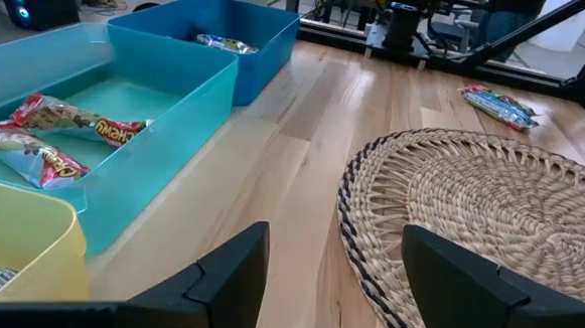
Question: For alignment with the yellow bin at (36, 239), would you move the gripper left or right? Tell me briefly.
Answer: Left.

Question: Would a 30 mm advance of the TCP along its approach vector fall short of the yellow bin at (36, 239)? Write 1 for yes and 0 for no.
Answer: 1

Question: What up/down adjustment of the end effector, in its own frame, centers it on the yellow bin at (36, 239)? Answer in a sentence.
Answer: It's 33 mm down in the gripper's frame.

